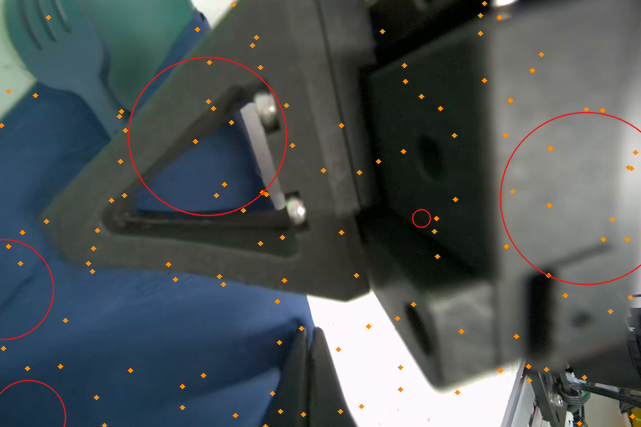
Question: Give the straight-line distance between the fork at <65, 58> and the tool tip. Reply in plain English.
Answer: Straight-line range from the fingertips to the fork at <65, 58>: 4.7 inches.

